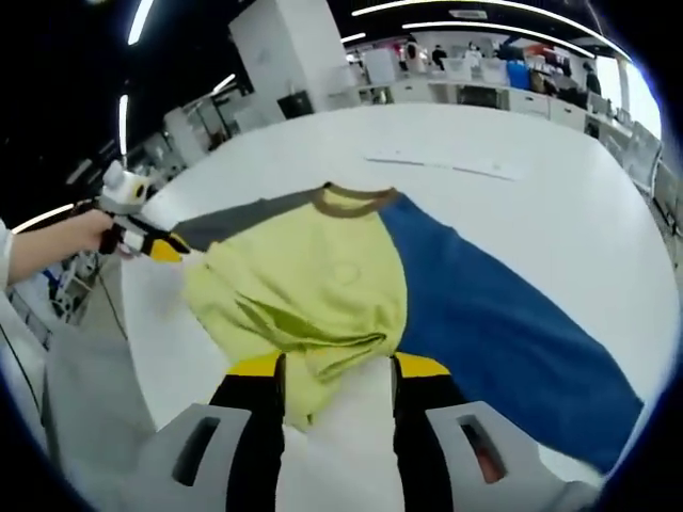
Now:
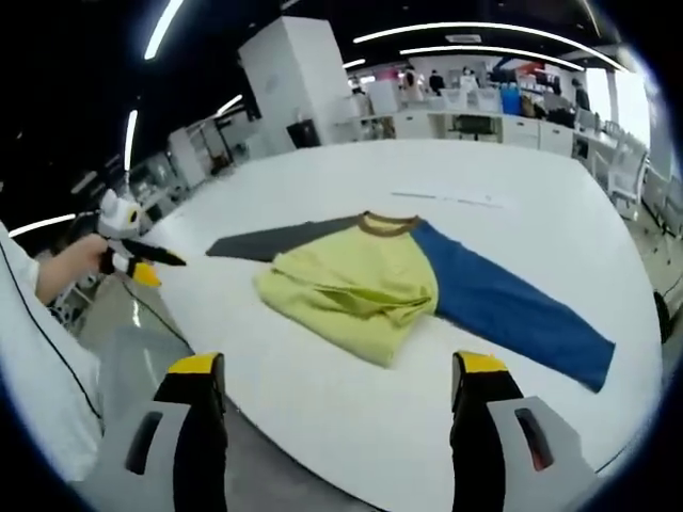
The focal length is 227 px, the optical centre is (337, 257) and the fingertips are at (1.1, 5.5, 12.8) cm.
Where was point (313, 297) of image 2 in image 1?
[227, 308]
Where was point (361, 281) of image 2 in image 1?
[292, 289]
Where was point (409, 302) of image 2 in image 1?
[346, 340]
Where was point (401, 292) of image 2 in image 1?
[346, 313]
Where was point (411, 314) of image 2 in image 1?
[345, 362]
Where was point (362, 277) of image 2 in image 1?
[295, 284]
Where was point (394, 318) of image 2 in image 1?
[314, 367]
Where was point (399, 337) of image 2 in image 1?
[322, 395]
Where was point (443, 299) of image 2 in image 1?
[413, 328]
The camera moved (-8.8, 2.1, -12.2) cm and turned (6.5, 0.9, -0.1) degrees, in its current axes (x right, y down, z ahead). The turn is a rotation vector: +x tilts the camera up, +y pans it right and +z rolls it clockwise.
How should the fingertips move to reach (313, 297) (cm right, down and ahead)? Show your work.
Same point in image 1: (227, 308)
Lens distortion: too large to triangulate
Estimated depth ≈ 34.0 cm
Right of the camera = (x - centre x) × depth / focal length = (313 - 337) × 34.0 / 227 = -3.6 cm
Down from the camera = (y - centre y) × depth / focal length = (297 - 257) × 34.0 / 227 = 6.0 cm
From the fingertips = (right, down, depth) - fingertips = (-3.6, 6.0, 34.0) - (1.1, 5.5, 12.8) = (-4.7, 0.5, 21.2) cm
Between the fingers? no
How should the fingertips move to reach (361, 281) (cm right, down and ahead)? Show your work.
Same point in image 1: (292, 289)
Lens distortion: small
Without the rotation = (292, 289) rotated by (-6.5, -0.9, 0.1) degrees = (287, 316)
Parallax in x = 287 - 361 = -74 px
Pixels from centre = 287 - 337 = -50 px
Depth = (focal length × move right - pixels from centre × move ahead) / parallax = (227 × (-8.8) - (-50) × (-12.2)) / (-74) = (-1997.6 - 610) / (-74) = -2607.6 / (-74) = 35.2 cm
Right of the camera = (x - centre x) × depth / focal length = (361 - 337) × 35.2 / 227 = 3.7 cm
Down from the camera = (y - centre y) × depth / focal length = (281 - 257) × 35.2 / 227 = 3.7 cm
From the fingertips = (right, down, depth) - fingertips = (3.7, 3.7, 35.2) - (1.1, 5.5, 12.8) = (2.6, -1.8, 22.4) cm
Between the fingers? no
